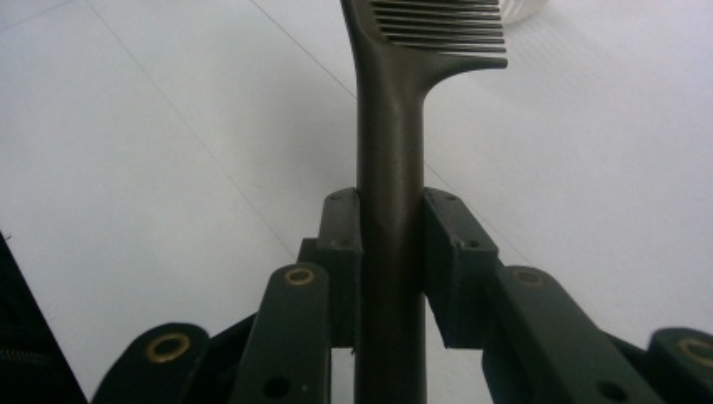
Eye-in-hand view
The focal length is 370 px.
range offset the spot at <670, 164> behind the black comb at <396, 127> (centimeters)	13.1
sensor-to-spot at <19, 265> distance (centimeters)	18.4
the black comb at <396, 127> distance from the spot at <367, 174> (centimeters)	1.3
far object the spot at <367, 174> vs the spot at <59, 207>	spot at <59, 207>
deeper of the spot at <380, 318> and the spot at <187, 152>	spot at <187, 152>
